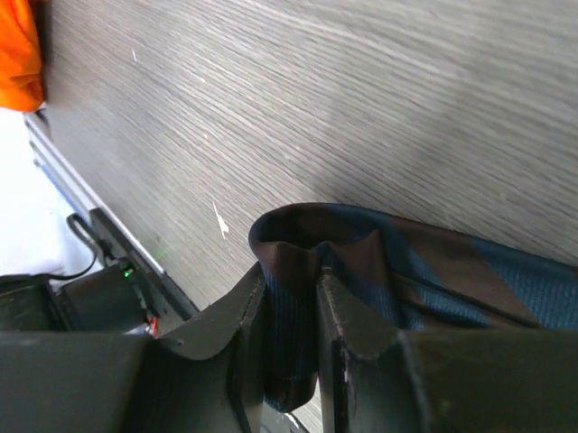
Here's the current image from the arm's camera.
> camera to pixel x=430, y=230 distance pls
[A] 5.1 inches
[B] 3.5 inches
A
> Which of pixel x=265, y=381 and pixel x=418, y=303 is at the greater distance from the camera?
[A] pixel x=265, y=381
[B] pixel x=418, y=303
B
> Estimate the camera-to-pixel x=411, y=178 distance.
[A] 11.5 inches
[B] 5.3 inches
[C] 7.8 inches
B
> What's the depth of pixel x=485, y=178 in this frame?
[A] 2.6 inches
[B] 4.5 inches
B
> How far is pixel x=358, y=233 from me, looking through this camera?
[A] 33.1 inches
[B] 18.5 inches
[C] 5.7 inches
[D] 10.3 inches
C
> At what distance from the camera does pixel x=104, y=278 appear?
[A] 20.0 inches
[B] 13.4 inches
B
